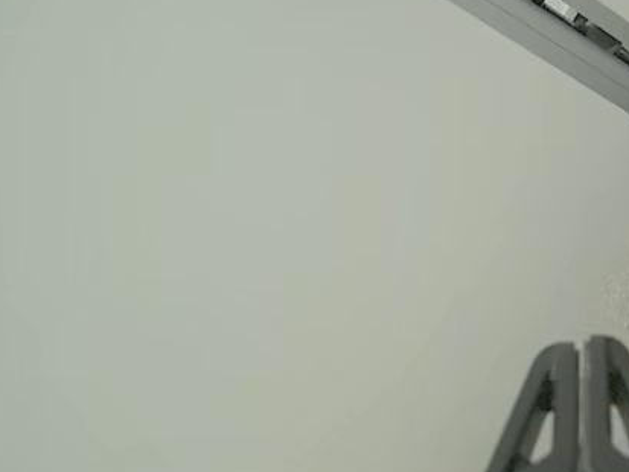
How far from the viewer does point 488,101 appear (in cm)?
66.6

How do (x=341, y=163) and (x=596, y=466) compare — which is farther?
(x=341, y=163)

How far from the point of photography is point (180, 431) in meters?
0.956

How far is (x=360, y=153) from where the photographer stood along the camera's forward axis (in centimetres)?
72.4

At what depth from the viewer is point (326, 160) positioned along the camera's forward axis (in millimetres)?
735

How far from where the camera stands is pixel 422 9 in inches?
25.19

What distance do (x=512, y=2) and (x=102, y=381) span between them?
0.609m

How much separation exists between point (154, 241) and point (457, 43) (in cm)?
36.3

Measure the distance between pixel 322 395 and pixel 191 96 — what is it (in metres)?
0.359

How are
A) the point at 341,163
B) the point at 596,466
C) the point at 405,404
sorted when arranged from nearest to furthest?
the point at 596,466, the point at 341,163, the point at 405,404

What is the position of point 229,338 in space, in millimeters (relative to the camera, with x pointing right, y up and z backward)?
(-83, -109, -872)

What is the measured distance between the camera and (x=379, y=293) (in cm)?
80.1

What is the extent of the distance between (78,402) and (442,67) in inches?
22.55

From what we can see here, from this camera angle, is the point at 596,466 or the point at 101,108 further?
the point at 101,108

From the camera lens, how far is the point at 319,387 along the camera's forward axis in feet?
2.906

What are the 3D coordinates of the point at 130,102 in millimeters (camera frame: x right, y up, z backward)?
(-154, 119, -752)

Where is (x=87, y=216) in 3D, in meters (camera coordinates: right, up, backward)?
(-0.205, 0.019, -0.824)

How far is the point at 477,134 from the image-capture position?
68.4cm

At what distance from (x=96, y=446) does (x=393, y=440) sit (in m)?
0.343

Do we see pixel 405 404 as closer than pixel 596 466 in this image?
No

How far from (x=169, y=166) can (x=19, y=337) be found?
283mm

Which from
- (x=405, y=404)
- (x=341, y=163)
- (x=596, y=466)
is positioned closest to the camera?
(x=596, y=466)

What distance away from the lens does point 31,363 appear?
94.3cm
